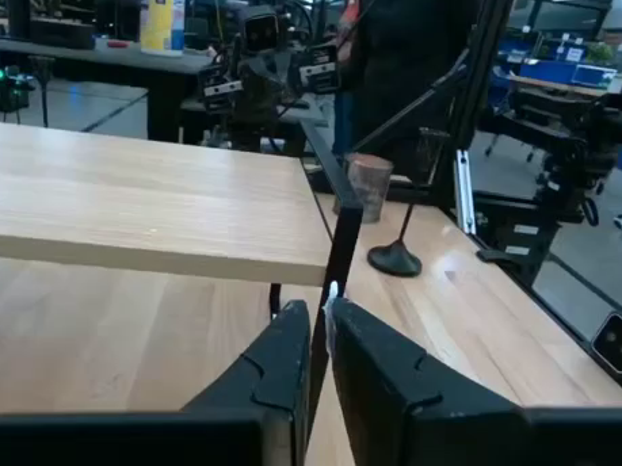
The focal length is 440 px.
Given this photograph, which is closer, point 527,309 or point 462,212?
point 527,309

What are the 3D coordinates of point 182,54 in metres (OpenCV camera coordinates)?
(-0.343, -0.472, 1.138)

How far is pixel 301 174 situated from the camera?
13.38 inches

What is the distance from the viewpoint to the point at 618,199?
390.4 centimetres

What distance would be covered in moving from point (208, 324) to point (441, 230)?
0.442 meters

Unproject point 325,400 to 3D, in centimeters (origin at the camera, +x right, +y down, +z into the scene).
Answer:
(1.0, 12.5, 32.9)

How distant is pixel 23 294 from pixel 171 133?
78.0 cm

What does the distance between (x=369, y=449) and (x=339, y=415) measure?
25.6cm

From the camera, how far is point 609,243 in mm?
3535

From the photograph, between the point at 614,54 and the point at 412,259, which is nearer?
the point at 412,259

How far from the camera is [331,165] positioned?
0.234 m

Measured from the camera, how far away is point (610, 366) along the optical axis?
0.424 metres

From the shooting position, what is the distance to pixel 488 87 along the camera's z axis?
2.469 ft

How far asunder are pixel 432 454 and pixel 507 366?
0.402m

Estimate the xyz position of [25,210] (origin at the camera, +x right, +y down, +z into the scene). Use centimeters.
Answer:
(-14.0, -1.1, 20.2)

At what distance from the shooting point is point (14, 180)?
0.232 metres

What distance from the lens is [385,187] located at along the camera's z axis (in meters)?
0.676

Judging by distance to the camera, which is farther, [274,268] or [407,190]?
[407,190]

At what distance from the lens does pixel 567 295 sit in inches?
103.54

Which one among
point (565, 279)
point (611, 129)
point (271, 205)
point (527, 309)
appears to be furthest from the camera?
point (565, 279)

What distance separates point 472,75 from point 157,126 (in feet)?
2.377

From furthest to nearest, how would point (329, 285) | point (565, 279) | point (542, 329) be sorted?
1. point (565, 279)
2. point (542, 329)
3. point (329, 285)

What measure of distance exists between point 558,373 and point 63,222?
42.7 centimetres
